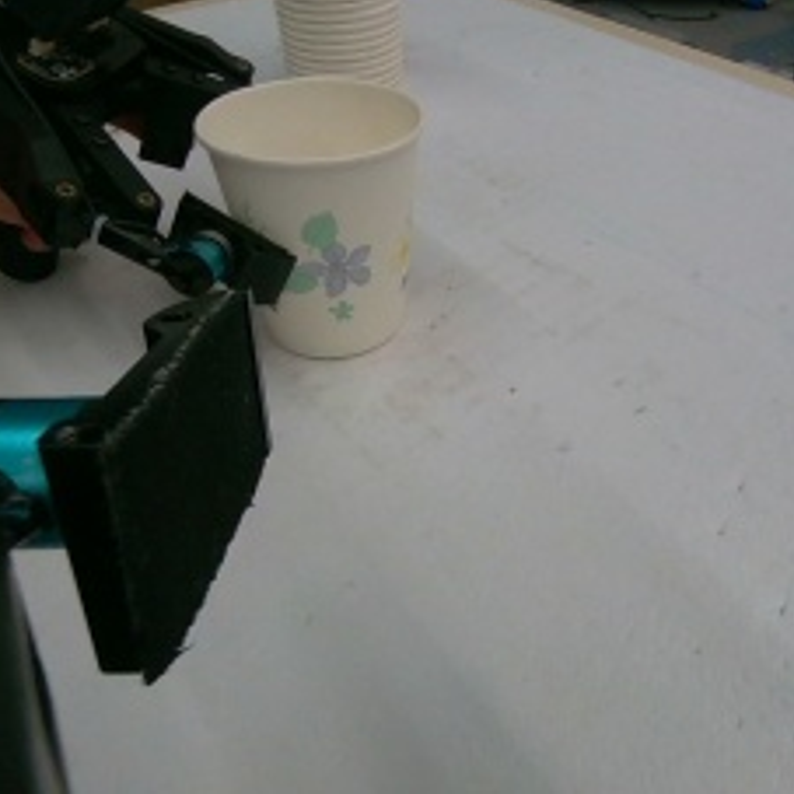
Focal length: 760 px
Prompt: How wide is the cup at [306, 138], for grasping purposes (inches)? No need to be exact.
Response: Something like 2in.

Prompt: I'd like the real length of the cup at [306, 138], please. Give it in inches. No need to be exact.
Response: I'd put the cup at [306, 138] at 4in.

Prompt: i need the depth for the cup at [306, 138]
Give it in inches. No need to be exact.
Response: The depth is 11in.

